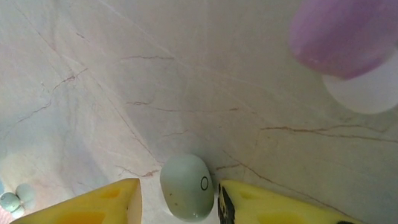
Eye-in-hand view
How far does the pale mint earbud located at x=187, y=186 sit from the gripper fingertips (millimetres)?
8 millimetres
